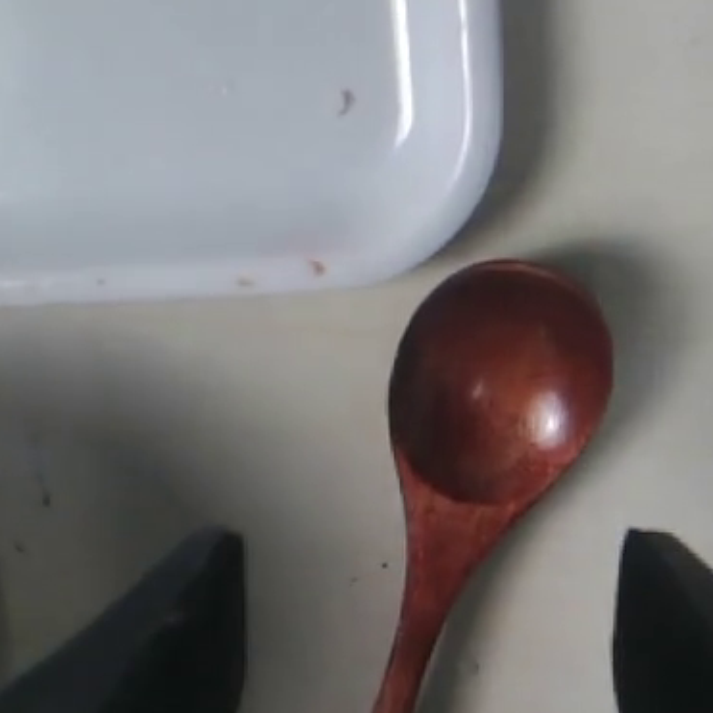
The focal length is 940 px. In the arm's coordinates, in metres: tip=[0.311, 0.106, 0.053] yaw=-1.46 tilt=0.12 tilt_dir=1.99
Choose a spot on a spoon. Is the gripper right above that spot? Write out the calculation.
Spoon: pixel (504, 360)
Where the gripper would land: (465, 421)
Gap right in the image: about 0.006 m
Gap up in the image: about 0.011 m
Image right, in the arm's axes = (cos(yaw), sin(yaw)) = (cos(-1.46), sin(-1.46)) = (0.111, -0.994)
Image up, in the arm's axes = (-sin(yaw), cos(yaw)) = (0.994, 0.111)
Move = gap right * image right + gap up * image up = 0.006 * (0.111, -0.994) + 0.011 * (0.994, 0.111) = (0.012, -0.005) m
Goal = tip + move = (0.311, 0.106) + (0.012, -0.005) = (0.323, 0.101) m
Length of the move = sqrt(0.012^2 + (-0.005)^2) = 0.013 m
Lined up (within 0.02 m)? 0.013 < 0.02, so yes
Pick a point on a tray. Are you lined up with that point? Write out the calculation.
Tray: pixel (81, 110)
Where the gripper would land: (465, 421)
Gap right in the image: about -0.074 m
Gap up in the image: about 0.047 m
Image right, in the arm's axes = (cos(yaw), sin(yaw)) = (cos(-1.46), sin(-1.46)) = (0.111, -0.994)
Image up, in the arm's axes = (-sin(yaw), cos(yaw)) = (0.994, 0.111)
Move = gap right * image right + gap up * image up = -0.074 * (0.111, -0.994) + 0.047 * (0.994, 0.111) = (0.039, 0.079) m
Goal = tip + move = (0.311, 0.106) + (0.039, 0.079) = (0.350, 0.185) m
Length of the move = sqrt(0.039^2 + 0.079^2) = 0.088 m
Lined up (within 0.02 m)? 0.088 >= 0.02, so no
